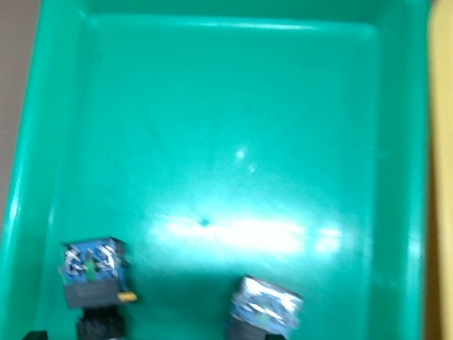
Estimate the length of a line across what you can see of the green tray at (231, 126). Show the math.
Actual size ≈ 25.0 cm
Edge pixels: (8, 205), (425, 208)
Size in pixels = √((425 - 8)² + (208 - 205)²) = 417 px
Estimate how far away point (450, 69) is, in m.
0.213
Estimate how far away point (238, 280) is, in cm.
23.7
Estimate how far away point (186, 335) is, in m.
0.236
